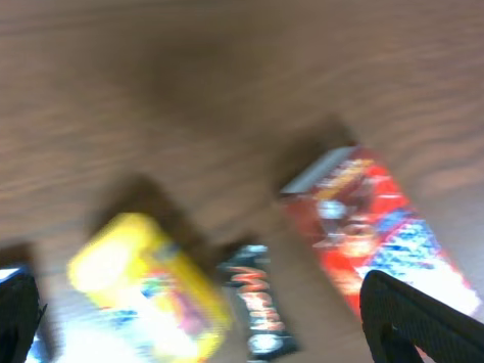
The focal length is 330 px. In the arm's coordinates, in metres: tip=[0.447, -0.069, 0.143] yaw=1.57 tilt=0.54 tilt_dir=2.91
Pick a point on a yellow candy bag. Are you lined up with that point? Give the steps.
Yellow candy bag: pixel (132, 270)
Spot straight below the gripper: (170, 250)
Gap right in the picture ≈ -0.022 m
Gap up in the picture ≈ -0.009 m
Picture right, in the arm's axes = (cos(yaw), sin(yaw)) = (cos(1.57), sin(1.57)) = (0.001, 1.000)
Picture up, in the arm's axes = (-sin(yaw), cos(yaw)) = (-1.000, 0.001)
Move = gap right × picture right + gap up × picture up = -0.022 × (0.001, 1.000) + (-0.009) × (-1.000, 0.001) = (0.009, -0.022) m
Target = tip + move = (0.447, -0.069) + (0.009, -0.022) = (0.456, -0.091) m
Distance to move = √(0.009² + (-0.022)²) = 0.024 m
Lined up (within 0.02 m)? 0.024 ≥ 0.02, so no
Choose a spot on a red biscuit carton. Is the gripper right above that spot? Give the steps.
Red biscuit carton: pixel (366, 231)
Spot straight below the gripper: (170, 250)
Gap right in the picture ≈ 0.130 m
Gap up in the picture ≈ 0.011 m
Picture right, in the arm's axes = (cos(yaw), sin(yaw)) = (cos(1.57), sin(1.57)) = (0.001, 1.000)
Picture up, in the arm's axes = (-sin(yaw), cos(yaw)) = (-1.000, 0.001)
Move = gap right × picture right + gap up × picture up = 0.130 × (0.001, 1.000) + 0.011 × (-1.000, 0.001) = (-0.011, 0.130) m
Target = tip + move = (0.447, -0.069) + (-0.011, 0.130) = (0.436, 0.061) m
Distance to move = √((-0.011)² + 0.130²) = 0.130 m
Lined up (within 0.02 m)? 0.130 ≥ 0.02, so no
